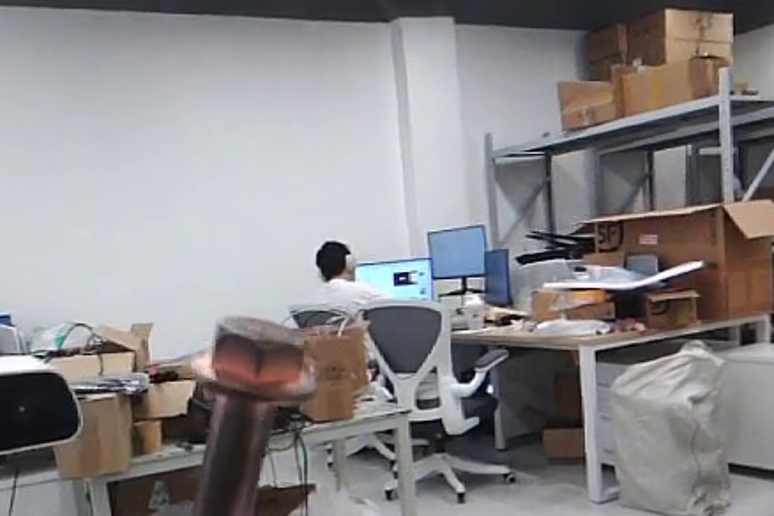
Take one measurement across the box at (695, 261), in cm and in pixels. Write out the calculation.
Actual span ≈ 48.4 cm
Endpoints: (689, 207), (702, 321)
Span in the image = sqrt((702 - 689)^2 + (321 - 207)^2) = 115 px
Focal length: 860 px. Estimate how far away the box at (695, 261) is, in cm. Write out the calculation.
Depth = focal length * actual span / span in the image = 860 * 48.4 / 115 = 361.9 cm
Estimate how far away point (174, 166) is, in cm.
434.0
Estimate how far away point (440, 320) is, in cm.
366.2
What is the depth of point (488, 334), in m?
4.057
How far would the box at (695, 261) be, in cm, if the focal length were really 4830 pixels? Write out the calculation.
Depth = focal length * actual span / span in the image = 4830 * 48.4 / 115 = 2032.8 cm
